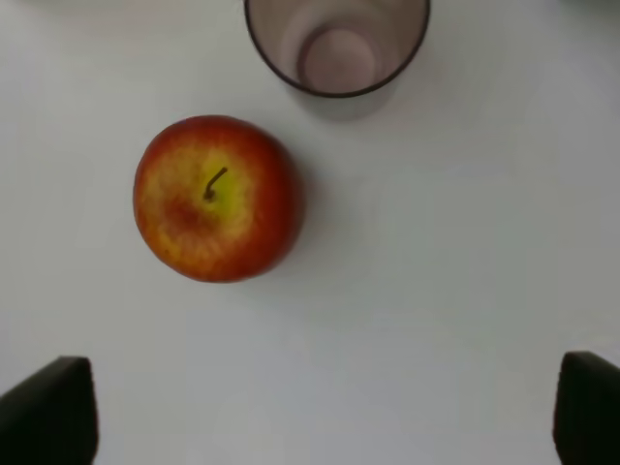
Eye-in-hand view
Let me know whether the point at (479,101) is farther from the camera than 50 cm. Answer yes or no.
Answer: no
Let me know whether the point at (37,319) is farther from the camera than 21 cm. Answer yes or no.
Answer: yes
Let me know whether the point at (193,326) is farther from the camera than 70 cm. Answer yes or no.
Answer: no
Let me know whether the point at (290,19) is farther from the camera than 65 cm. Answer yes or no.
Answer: no
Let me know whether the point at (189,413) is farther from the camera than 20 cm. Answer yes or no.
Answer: yes
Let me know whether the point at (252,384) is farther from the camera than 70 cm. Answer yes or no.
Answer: no
